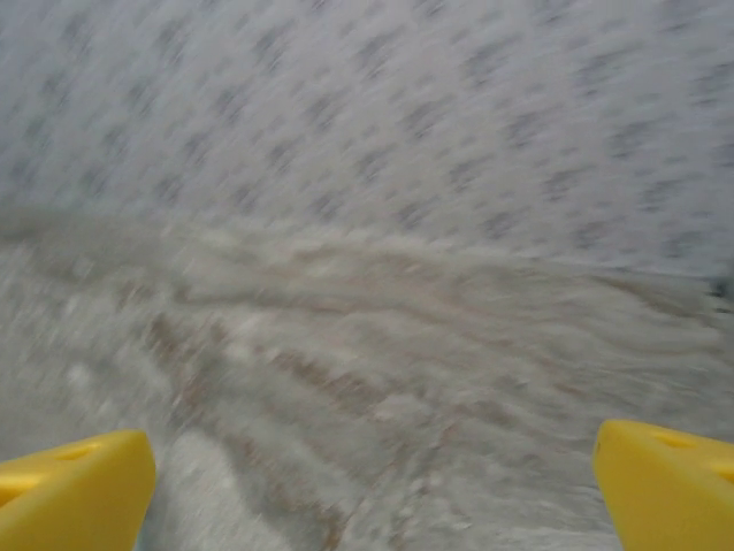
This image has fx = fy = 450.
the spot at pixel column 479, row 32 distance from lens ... 45.1 cm
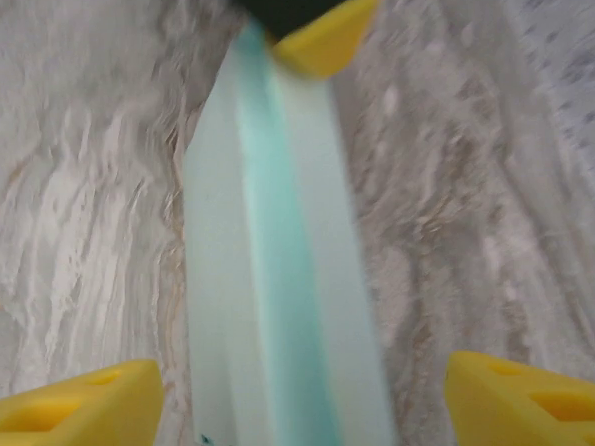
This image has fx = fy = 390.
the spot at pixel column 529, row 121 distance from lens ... 42.4 cm
